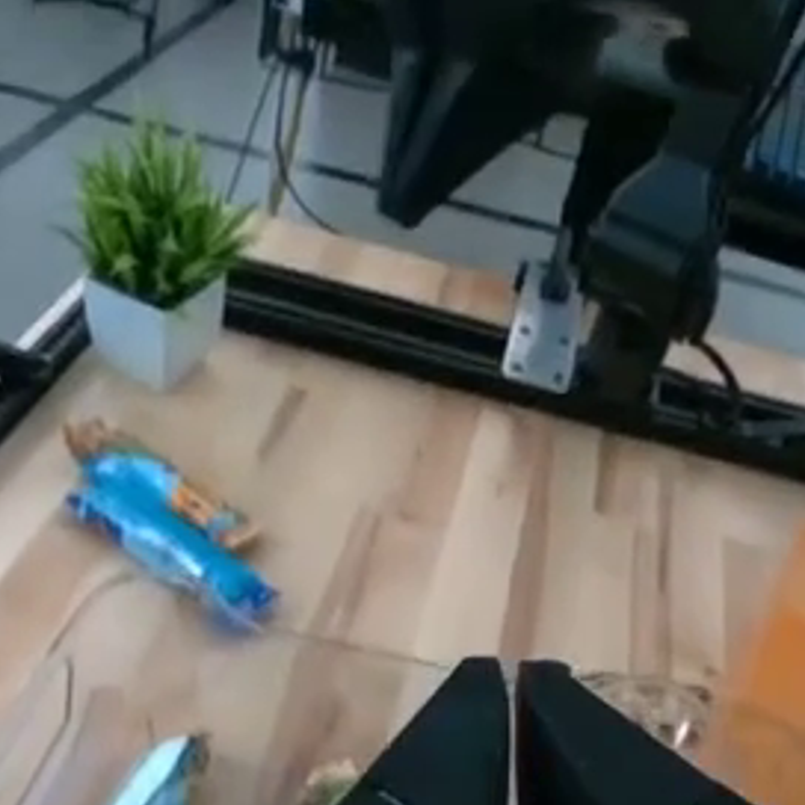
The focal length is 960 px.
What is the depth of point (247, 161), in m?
2.754
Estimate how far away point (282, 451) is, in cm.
61.2
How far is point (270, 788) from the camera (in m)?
0.440
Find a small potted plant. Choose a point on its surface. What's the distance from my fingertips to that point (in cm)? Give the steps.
Where the fingertips would meet: at (511, 701), depth ≈ 11.0 cm
Small potted plant: at (161, 238), depth ≈ 56.3 cm
Forward = object depth - fingertip depth = 56.3 - 11.0 = 45.3 cm
Right of the fingertips ≈ -16.4 cm
Down from the fingertips ≈ -19.3 cm
Total distance = √(forward² + right² + down²) = √(45.3² + (-16.4)² + (-19.3)²) = 51.9 cm
